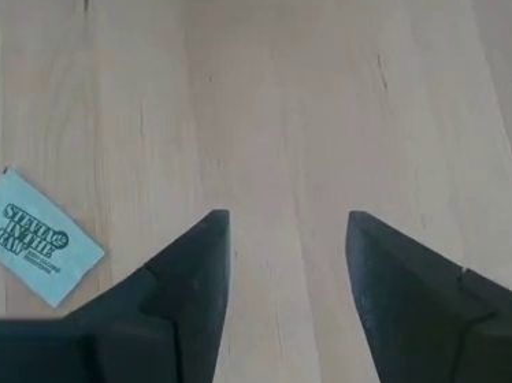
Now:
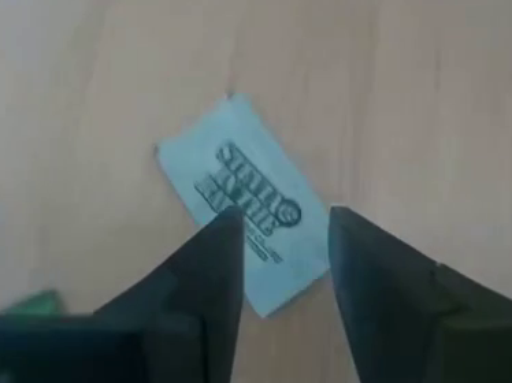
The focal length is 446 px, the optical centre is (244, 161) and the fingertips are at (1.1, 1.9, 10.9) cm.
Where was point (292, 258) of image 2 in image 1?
[65, 269]
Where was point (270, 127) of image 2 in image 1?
[37, 188]
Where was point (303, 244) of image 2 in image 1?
[71, 258]
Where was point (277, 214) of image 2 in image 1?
[52, 242]
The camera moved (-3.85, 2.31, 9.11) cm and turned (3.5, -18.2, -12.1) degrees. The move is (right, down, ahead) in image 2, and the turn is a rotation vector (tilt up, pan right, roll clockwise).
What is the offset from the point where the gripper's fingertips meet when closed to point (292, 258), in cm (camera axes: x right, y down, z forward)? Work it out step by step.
In image 1: (65, 269)
Lens distortion: small
Corrected for the turn = (65, 269) rotated by (-3.5, 18.2, 12.1) degrees = (193, 265)
Shift in x = 193 - 292 = -99 px
Pixels from centre = 193 - 244 = -51 px
Depth = (focal length × move right - pixels from centre × move ahead) / shift = (446 × (-3.85) - (-51) × 9.11) / (-99) = (-1717.1 - (-464.61)) / (-99) = -1252.49 / (-99) = 12.7 cm
Right of the camera = (x - centre x) × depth / focal length = (292 - 244) × 12.7 / 446 = 1.4 cm
Down from the camera = (y - centre y) × depth / focal length = (258 - 161) × 12.7 / 446 = 2.8 cm
From the fingertips = (right, down, depth) - fingertips = (1.4, 2.8, 12.7) - (1.1, 1.9, 10.9) = (0.3, 0.9, 1.8) cm
If I closed now, would that point be between the fingertips? maybe
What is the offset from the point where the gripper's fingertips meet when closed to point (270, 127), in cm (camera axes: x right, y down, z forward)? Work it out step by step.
In image 1: (37, 188)
Lens distortion: small
Corrected for the turn = (37, 188) rotated by (-3.5, 18.2, 12.1) degrees = (187, 186)
Shift in x = 187 - 270 = -83 px
Pixels from centre = 187 - 244 = -57 px
Depth = (focal length × move right - pixels from centre × move ahead) / shift = (446 × (-3.85) - (-57) × 9.11) / (-83) = (-1717.1 - (-519.27)) / (-83) = -1197.83 / (-83) = 14.4 cm
Right of the camera = (x - centre x) × depth / focal length = (270 - 244) × 14.4 / 446 = 0.8 cm
Down from the camera = (y - centre y) × depth / focal length = (127 - 161) × 14.4 / 446 = -1.1 cm
From the fingertips = (right, down, depth) - fingertips = (0.8, -1.1, 14.4) - (1.1, 1.9, 10.9) = (-0.3, -3.0, 3.5) cm
If I closed now, would that point be between the fingertips? no
